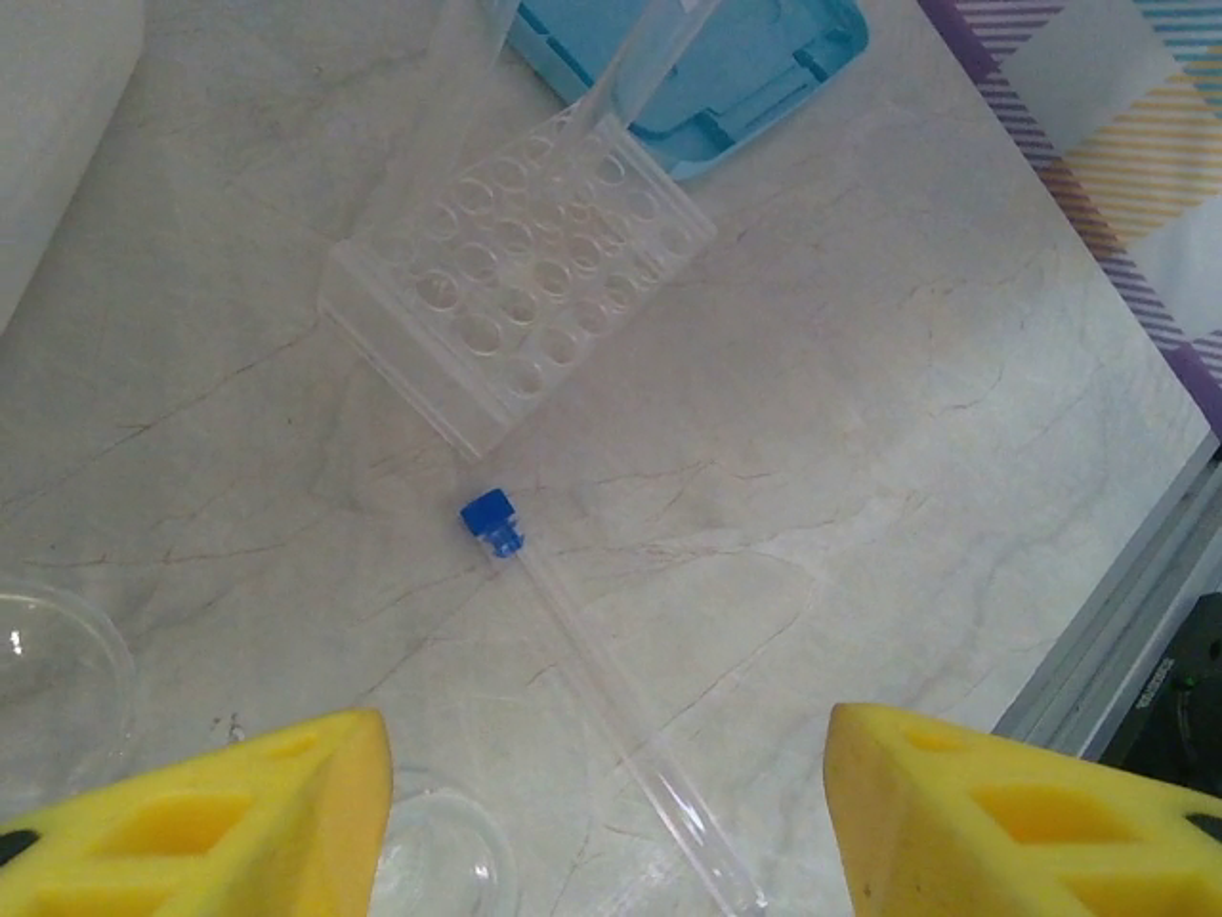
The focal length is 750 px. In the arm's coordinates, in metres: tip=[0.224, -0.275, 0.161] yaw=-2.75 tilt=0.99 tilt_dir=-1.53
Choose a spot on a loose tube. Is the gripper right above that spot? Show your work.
Loose tube: at (573, 640)
Where the gripper would land: (370, 787)
Error right in the picture ~ 0.060 m
Error up in the picture ~ 0.046 m
Picture right, in the arm's axes = (cos(yaw), sin(yaw)) = (cos(-2.75), sin(-2.75)) = (-0.924, -0.382)
Picture up, in the arm's axes = (-sin(yaw), cos(yaw)) = (0.382, -0.924)
Move = error right * picture right + error up * picture up = 0.060 * (-0.924, -0.382) + 0.046 * (0.382, -0.924) = (-0.038, -0.065) m
New position = tip + move = (0.224, -0.275) + (-0.038, -0.065) = (0.186, -0.340) m
Distance to move = sqrt((-0.038)**2 + (-0.065)**2) = 0.075 m
Lined up (within 0.02 m)? 0.075 >= 0.02, so no
